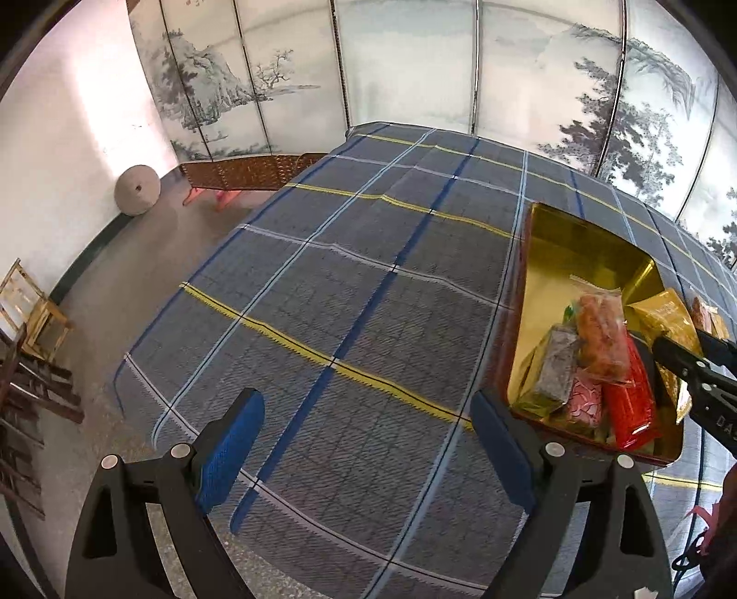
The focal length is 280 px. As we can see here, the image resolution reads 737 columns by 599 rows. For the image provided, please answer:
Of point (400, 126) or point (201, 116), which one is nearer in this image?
point (400, 126)

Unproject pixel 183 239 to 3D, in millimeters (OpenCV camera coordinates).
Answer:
(-1154, -459, 1471)

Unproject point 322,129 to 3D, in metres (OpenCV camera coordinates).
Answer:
(-0.196, -0.794, 1.035)

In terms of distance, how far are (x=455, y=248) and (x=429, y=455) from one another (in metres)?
0.20

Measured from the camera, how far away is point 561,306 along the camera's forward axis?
0.23m

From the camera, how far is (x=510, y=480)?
6.6 centimetres

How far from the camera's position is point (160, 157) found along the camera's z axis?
1.86m

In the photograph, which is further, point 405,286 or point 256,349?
point 405,286

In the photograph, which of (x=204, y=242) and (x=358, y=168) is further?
(x=204, y=242)

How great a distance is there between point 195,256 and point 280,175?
0.65 metres

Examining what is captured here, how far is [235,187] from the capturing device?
1.54 meters

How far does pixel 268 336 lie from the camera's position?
229 mm

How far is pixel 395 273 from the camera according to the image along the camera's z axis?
26.1cm

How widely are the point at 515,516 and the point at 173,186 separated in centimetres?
302.6

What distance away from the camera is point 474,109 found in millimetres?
763

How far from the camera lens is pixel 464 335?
216 millimetres

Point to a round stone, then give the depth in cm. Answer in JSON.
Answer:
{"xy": [137, 189], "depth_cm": 168.0}

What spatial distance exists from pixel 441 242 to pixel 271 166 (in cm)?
138.9
